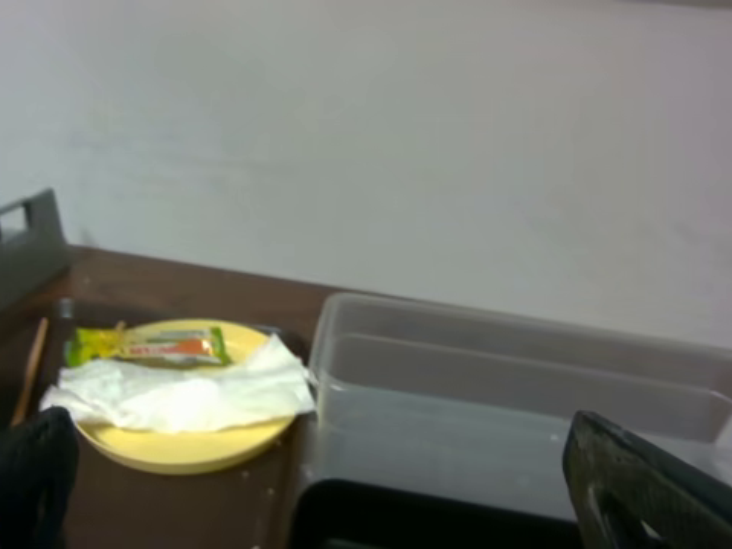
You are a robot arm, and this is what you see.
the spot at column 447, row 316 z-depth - 381 mm
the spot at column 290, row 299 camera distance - 592 mm
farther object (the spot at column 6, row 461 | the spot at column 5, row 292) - The spot at column 5, row 292
